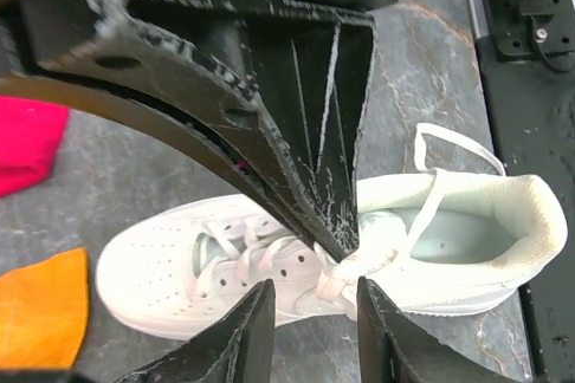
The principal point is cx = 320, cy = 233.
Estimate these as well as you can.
Question: If the gripper had to move its fingertip point to the shoe, what x, y, z displacement in m along the camera axes (x right, y up, z backward) would that be?
Answer: [0.089, 0.014, -0.156]

